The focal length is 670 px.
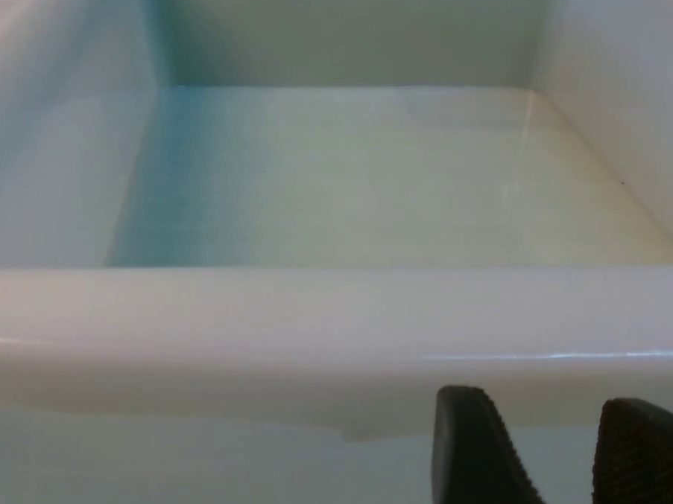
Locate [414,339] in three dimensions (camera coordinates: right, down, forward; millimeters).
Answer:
(14, 16, 125)

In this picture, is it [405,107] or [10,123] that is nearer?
[10,123]

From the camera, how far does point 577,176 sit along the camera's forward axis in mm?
475

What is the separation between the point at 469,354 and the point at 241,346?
0.041 metres

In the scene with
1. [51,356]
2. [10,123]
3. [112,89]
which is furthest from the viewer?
[112,89]

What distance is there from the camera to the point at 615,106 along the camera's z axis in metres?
0.457

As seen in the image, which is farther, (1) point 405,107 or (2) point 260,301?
(1) point 405,107

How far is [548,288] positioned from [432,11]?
0.442 m

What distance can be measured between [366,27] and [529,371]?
45.9 centimetres

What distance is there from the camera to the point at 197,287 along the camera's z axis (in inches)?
5.25

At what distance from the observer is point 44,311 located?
0.414 ft

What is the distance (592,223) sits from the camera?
42.7 centimetres

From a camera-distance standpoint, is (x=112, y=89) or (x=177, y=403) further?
(x=112, y=89)

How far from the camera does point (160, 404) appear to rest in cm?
12.5

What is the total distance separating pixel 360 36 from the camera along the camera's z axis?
1.775 feet

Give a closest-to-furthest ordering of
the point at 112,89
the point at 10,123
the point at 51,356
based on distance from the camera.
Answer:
the point at 51,356, the point at 10,123, the point at 112,89

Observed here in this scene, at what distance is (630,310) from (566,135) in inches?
16.73

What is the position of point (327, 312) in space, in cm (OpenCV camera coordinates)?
(-0.2, 1.2, 13.0)

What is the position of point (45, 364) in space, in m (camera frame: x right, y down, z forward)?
(-0.053, 0.021, 0.120)

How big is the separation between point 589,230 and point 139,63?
1.087 ft

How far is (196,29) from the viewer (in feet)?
1.743

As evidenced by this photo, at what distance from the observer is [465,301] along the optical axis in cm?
13.3

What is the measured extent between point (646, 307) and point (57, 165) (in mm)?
273
